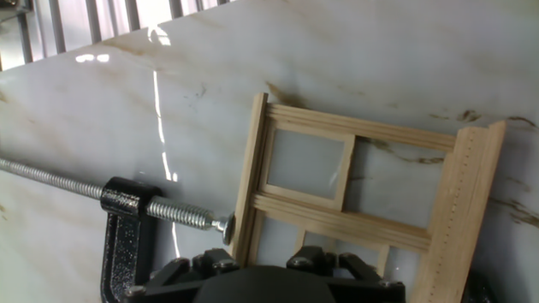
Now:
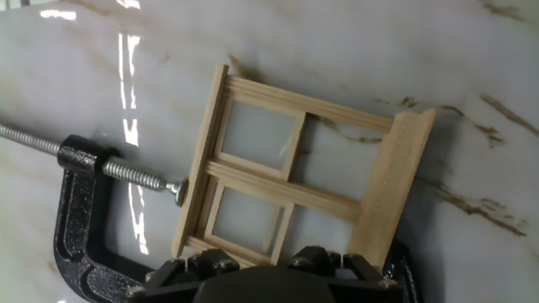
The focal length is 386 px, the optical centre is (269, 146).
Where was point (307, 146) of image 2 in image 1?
[359, 172]
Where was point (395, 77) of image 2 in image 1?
[452, 89]
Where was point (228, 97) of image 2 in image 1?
[269, 126]
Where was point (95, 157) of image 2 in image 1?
[138, 199]
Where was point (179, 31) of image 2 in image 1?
[213, 63]
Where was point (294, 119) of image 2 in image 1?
[343, 143]
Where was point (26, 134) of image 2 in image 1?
[69, 180]
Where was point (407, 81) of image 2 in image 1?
[466, 93]
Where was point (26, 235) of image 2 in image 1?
[72, 283]
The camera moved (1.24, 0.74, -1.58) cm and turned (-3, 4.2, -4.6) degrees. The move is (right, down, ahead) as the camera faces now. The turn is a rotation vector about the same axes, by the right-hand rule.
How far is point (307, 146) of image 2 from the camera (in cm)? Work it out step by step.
Same point in image 1: (359, 172)
Lens distortion: small
Without the rotation = (359, 172) rotated by (3, -4.2, 4.6) degrees = (328, 157)
Parallax in x = 328 - 307 = 21 px
Pixels from centre = 328 - 269 = 59 px
Depth = (focal length * move right - pixels from centre * move ahead) / parallax = (386 * 1.24 - 59 * (-1.58)) / 21 = (478.64 - (-93.22)) / 21 = 571.86 / 21 = 27.2 cm
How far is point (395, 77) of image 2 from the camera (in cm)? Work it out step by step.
Same point in image 1: (452, 89)
Lens distortion: small
Without the rotation = (452, 89) rotated by (3, -4.2, 4.6) degrees = (424, 84)
Parallax in x = 424 - 395 = 29 px
Pixels from centre = 424 - 269 = 155 px
Depth = (focal length * move right - pixels from centre * move ahead) / parallax = (386 * 1.24 - 155 * (-1.58)) / 29 = (478.64 - (-244.9)) / 29 = 723.54 / 29 = 24.9 cm
